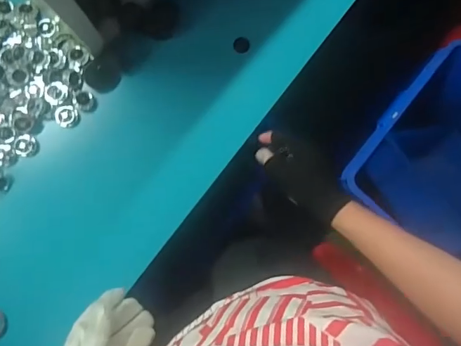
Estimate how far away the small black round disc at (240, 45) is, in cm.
55.3
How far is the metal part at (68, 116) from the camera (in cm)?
51.2
